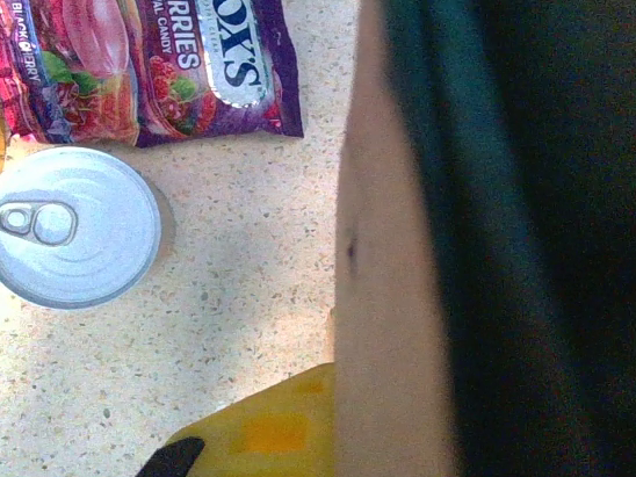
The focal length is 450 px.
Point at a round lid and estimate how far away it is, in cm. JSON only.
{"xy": [72, 228], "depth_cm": 20.6}
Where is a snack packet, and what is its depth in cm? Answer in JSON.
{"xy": [135, 47], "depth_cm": 24.4}
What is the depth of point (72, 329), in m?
0.26
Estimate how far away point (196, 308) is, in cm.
27.5
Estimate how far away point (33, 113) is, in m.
0.24
